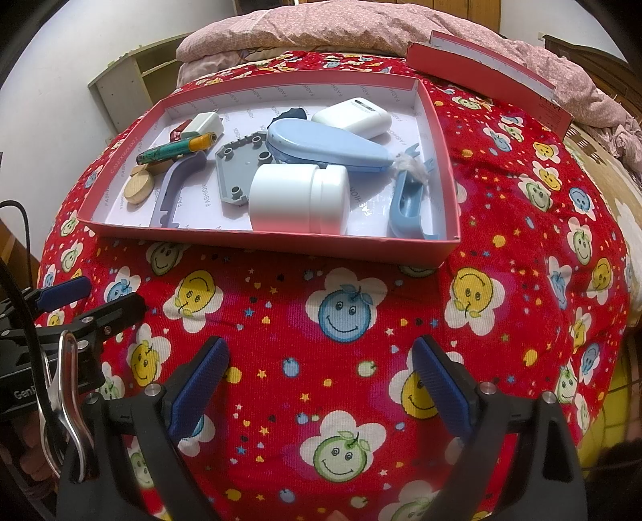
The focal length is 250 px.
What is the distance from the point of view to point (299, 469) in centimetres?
9.1

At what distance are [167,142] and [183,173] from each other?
8.6 centimetres

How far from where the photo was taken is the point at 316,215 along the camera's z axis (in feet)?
0.339

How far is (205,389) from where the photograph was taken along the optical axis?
84 mm

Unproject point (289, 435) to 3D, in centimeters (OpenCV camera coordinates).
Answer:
(-1.5, 8.0, 9.9)

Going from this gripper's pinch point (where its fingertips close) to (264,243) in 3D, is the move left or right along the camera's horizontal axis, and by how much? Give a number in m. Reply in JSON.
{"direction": "left", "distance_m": 0.028}

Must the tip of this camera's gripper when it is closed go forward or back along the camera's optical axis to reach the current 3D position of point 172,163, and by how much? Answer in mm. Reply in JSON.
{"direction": "forward", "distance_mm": 40}

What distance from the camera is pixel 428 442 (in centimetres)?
9.1

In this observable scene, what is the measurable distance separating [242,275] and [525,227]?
0.179m

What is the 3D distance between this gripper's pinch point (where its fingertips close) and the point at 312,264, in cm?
4.0

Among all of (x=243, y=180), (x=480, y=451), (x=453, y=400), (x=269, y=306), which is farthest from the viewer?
(x=243, y=180)

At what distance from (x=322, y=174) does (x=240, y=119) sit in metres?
0.153

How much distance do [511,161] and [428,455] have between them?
216mm

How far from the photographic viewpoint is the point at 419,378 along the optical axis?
0.104 metres

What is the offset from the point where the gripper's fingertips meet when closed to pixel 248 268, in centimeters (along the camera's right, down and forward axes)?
(-4.1, -3.7, 0.4)

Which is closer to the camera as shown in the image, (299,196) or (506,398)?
(506,398)

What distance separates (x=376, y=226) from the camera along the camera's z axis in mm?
135

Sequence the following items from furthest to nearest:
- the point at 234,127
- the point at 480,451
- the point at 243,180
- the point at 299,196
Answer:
the point at 234,127, the point at 243,180, the point at 299,196, the point at 480,451

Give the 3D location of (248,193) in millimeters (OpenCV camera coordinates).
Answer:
(-47, -49, 147)

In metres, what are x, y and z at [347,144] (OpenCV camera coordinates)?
(0.015, -0.070, 0.125)

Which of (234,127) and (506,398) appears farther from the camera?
(234,127)

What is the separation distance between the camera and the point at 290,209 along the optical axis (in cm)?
10.3

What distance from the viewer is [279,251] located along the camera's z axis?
127 mm

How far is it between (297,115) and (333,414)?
18.7 centimetres

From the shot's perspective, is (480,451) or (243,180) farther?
(243,180)

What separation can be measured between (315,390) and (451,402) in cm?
6.3

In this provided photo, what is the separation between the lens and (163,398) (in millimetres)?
61
